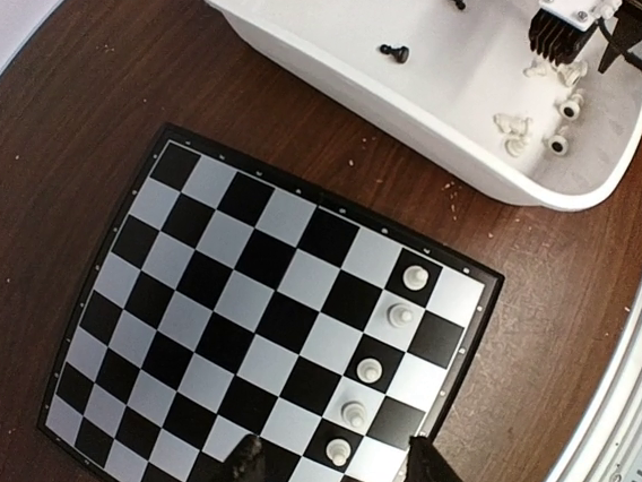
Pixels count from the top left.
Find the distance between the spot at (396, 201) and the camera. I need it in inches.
The camera is 10.8 in from the spot at (396, 201).
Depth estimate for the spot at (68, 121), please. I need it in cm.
Estimated at 29.8 cm.
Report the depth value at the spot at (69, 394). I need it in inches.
Its depth is about 9.3 in.
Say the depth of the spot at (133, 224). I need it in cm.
Looks like 25.9 cm.
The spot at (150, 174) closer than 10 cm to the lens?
no
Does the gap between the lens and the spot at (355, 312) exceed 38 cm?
no
